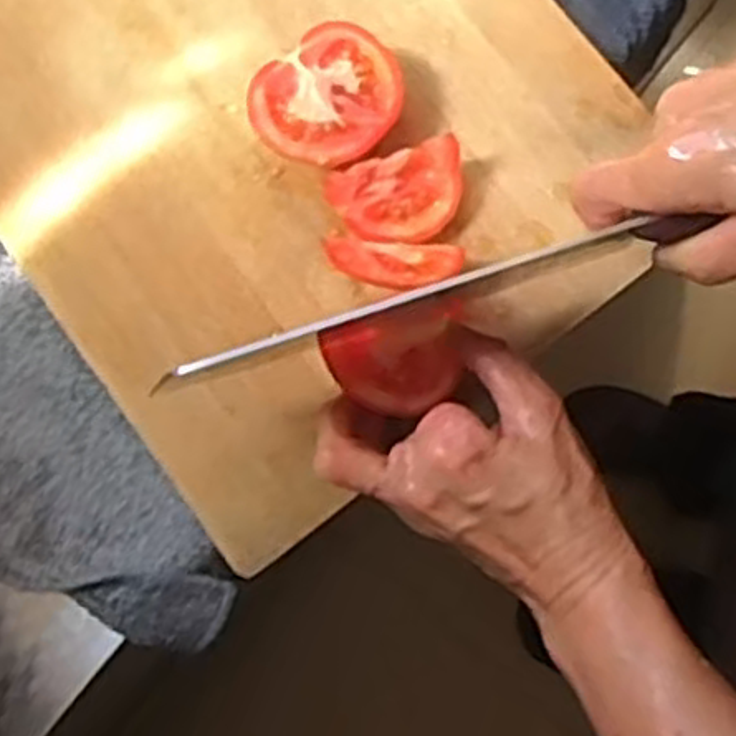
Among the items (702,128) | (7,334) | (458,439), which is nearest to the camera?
(702,128)

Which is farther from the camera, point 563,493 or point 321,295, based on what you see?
point 321,295

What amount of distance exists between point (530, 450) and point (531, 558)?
0.038 m

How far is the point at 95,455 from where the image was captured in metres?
0.476

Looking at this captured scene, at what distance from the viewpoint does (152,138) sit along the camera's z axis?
0.470 m

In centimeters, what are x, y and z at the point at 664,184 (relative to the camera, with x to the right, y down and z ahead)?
(9.3, -5.8, 33.0)

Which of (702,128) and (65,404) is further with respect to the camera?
(65,404)

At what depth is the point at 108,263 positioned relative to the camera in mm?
467

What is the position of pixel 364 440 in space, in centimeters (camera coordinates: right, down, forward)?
(-0.1, 2.8, 42.8)

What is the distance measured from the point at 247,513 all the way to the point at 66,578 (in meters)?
0.080

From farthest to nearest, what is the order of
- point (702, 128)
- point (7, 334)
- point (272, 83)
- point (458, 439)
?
point (7, 334), point (272, 83), point (458, 439), point (702, 128)

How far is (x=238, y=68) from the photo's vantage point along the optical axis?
0.473 metres

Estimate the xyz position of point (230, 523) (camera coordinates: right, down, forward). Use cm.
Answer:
(-5.6, 6.3, 45.2)

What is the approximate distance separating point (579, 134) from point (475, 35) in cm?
6.6

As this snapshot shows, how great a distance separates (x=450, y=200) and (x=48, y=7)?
20.5 cm

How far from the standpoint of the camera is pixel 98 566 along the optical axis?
1.532ft

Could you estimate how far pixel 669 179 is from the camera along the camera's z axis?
329 millimetres

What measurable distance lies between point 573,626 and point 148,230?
240 millimetres

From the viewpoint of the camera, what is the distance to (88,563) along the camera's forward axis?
46.7cm

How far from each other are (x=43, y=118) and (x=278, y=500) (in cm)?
19.9

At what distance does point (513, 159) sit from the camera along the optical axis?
0.470 meters

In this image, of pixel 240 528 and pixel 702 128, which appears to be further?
pixel 240 528

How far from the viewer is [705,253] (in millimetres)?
342
